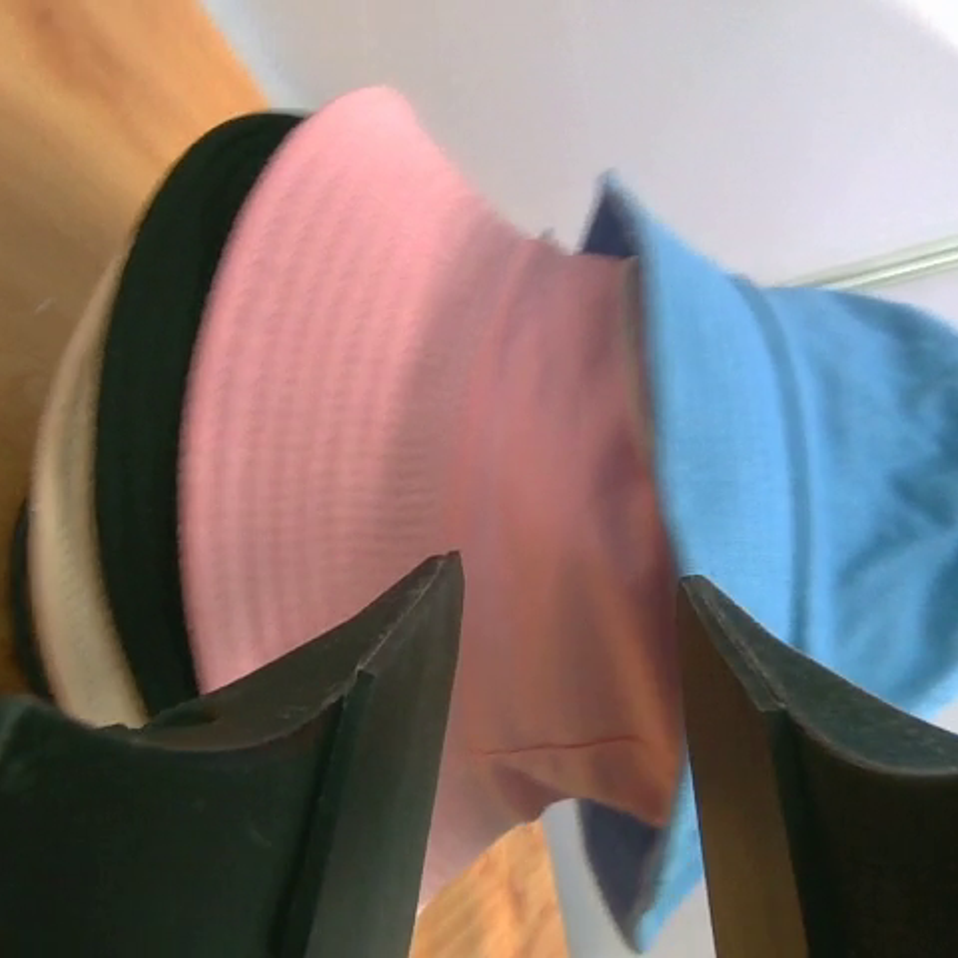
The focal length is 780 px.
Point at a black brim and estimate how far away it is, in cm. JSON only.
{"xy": [180, 240], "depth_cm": 17.9}
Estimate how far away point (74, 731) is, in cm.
4.1
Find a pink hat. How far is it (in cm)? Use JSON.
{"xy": [414, 390], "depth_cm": 19.4}
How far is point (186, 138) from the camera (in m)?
0.423
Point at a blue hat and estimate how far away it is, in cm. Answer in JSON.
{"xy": [849, 483], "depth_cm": 20.6}
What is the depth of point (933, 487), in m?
0.210
